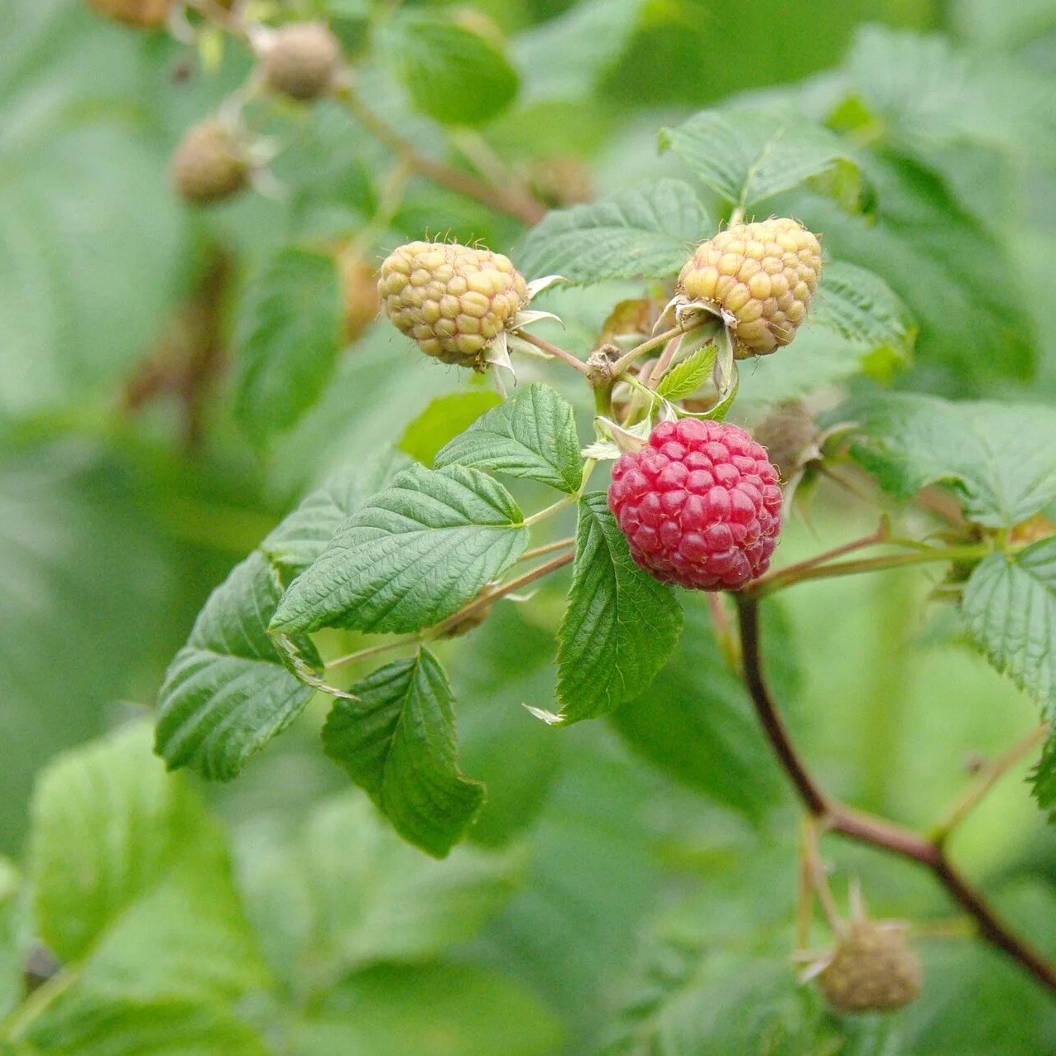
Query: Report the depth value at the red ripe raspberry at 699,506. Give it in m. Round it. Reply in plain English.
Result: The camera is separated from the red ripe raspberry at 699,506 by 0.22 m.
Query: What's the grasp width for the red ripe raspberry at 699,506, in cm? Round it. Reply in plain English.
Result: Edge to edge, the red ripe raspberry at 699,506 spans 2 cm.
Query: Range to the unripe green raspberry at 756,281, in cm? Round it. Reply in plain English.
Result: The unripe green raspberry at 756,281 is at a depth of 24 cm.
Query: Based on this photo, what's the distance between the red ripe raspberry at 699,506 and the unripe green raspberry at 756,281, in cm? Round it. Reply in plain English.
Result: In the real scene, the red ripe raspberry at 699,506 and the unripe green raspberry at 756,281 are separated by 3 cm, point to point.
